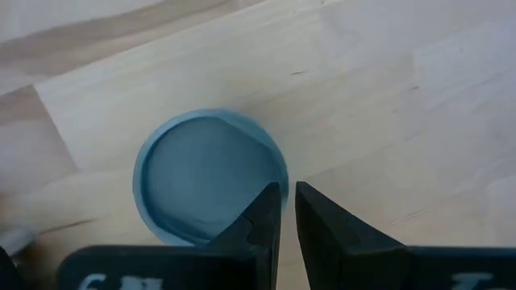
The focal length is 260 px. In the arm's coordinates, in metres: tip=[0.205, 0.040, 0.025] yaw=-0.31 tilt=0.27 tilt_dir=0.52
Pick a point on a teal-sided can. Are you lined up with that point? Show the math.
Teal-sided can: at (208, 177)
Going straight down, the gripper lands at: (271, 178)
Error right in the image: about -0.031 m
Error up in the image: about 0.003 m
Image right, in the arm's axes = (cos(yaw), sin(yaw)) = (cos(-0.31), sin(-0.31)) = (0.952, -0.305)
Image up, in the arm's axes = (-sin(yaw), cos(yaw)) = (0.305, 0.952)
Move = error right * image right + error up * image up = -0.031 * (0.952, -0.305) + 0.003 * (0.305, 0.952) = (-0.029, 0.012) m
Goal = tip + move = (0.205, 0.040) + (-0.029, 0.012) = (0.176, 0.052) m
Length of the move = sqrt((-0.029)^2 + 0.012^2) = 0.031 m
Lined up (within 0.02 m)? 0.031 >= 0.02, so no
